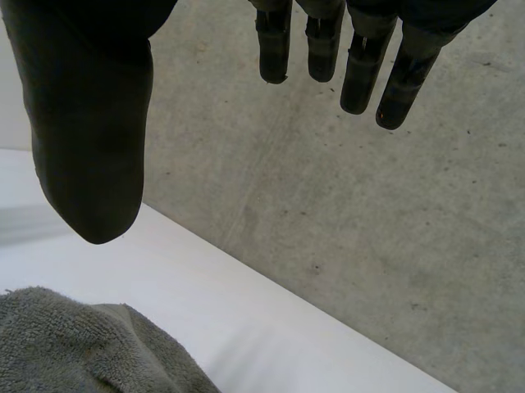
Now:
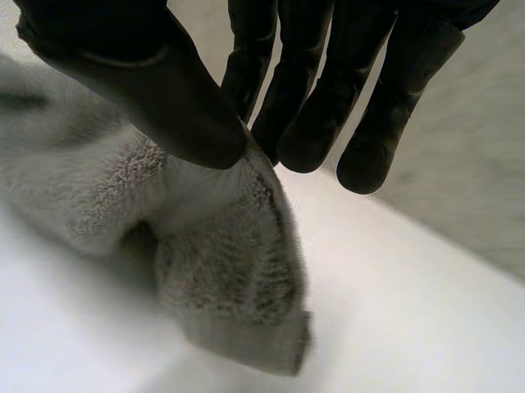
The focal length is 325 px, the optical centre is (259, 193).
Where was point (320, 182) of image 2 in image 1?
[234, 278]
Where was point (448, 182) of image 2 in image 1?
[349, 275]
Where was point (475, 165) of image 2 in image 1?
[369, 260]
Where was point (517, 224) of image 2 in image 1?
[406, 313]
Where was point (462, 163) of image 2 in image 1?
[359, 258]
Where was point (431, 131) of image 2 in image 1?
[332, 229]
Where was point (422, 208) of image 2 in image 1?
[329, 299]
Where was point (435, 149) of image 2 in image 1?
[336, 245]
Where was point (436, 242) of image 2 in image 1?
[343, 334]
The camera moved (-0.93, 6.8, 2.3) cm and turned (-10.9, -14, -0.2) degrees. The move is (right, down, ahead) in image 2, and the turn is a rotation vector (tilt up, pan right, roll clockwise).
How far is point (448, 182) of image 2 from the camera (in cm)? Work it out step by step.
Match in image 1: (349, 275)
Lens distortion: small
Corrected for the turn = (349, 275) rotated by (10.9, 14, 0.2) degrees = (438, 217)
Shift in y = 217 - 182 = 35 px
Pixels from centre = 217 - 193 = 24 px
Depth = (focal length × move down - pixels from centre × move ahead) / shift = (325 × 6.8 - 24 × 2.3) / 35 = (2210 - 55.2) / 35 = 2154.8 / 35 = 61.6 cm
